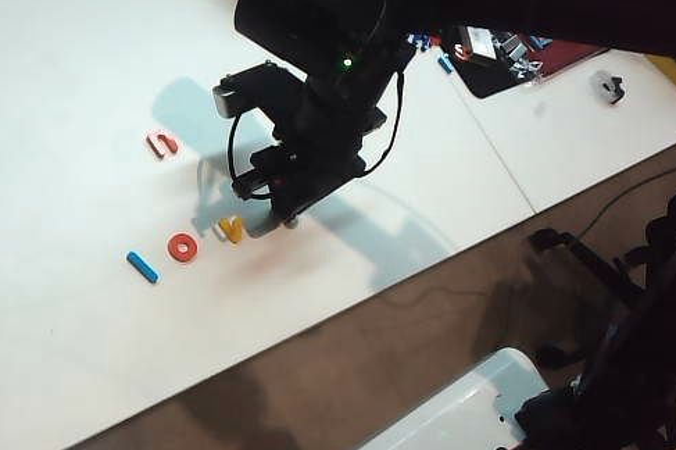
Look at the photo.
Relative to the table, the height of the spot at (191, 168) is 0mm.
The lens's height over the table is 471mm.
